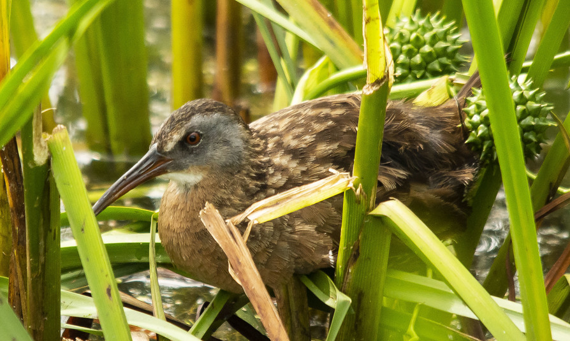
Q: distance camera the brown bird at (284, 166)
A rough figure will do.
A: The brown bird at (284, 166) sits about 17 in away.
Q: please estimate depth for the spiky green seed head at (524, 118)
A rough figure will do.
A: The depth is 16 in.
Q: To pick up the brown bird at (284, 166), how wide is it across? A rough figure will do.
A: About 3 in.
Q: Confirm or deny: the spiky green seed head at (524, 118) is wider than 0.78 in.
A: Yes
